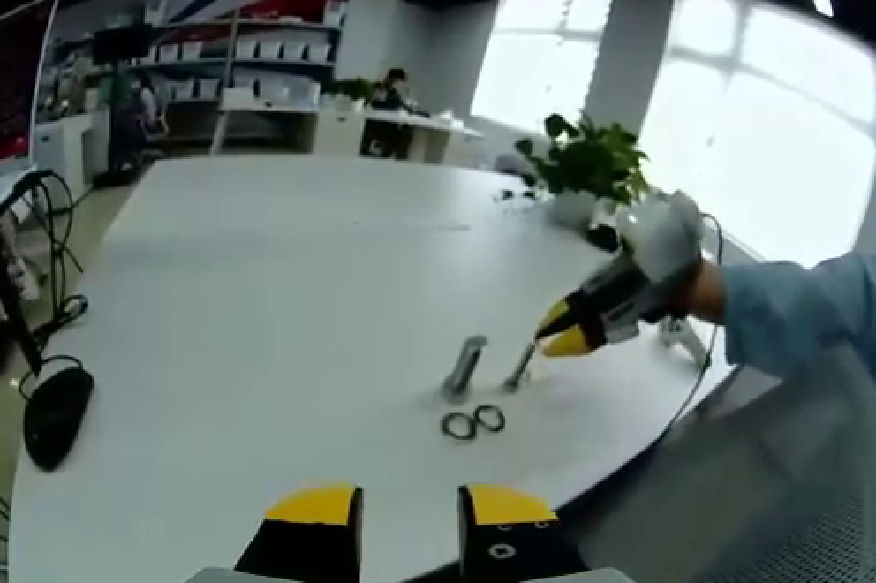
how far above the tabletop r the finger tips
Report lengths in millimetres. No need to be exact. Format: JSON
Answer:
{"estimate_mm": 158}
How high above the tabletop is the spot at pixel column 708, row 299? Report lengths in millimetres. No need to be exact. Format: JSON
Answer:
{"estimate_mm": 191}
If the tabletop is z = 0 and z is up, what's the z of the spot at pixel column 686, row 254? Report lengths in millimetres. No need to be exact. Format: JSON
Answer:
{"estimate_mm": 220}
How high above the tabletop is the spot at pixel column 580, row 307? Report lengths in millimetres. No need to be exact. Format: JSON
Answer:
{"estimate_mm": 114}
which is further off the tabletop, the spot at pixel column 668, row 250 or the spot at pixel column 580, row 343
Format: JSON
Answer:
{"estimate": "spot at pixel column 668, row 250"}
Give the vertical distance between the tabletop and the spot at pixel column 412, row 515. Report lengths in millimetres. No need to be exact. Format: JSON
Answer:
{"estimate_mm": 0}
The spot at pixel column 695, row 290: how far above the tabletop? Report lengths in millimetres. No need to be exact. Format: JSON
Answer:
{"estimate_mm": 191}
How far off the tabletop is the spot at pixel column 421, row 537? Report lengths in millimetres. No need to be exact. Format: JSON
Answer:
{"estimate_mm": 0}
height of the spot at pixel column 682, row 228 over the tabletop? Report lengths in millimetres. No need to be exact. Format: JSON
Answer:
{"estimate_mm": 238}
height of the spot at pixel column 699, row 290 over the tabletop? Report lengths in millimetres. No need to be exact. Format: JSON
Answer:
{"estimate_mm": 193}
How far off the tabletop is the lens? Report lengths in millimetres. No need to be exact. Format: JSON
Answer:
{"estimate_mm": 271}
